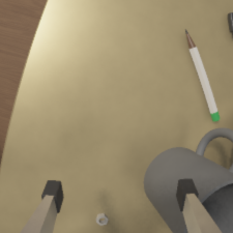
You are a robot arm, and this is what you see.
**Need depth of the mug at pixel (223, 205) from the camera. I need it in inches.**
9.3 in

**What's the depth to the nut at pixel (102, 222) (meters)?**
0.273 m

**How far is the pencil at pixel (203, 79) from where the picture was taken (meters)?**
0.268 m

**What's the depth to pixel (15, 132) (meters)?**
0.247 m

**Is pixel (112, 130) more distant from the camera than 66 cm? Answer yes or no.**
No

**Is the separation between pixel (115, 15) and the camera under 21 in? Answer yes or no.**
Yes

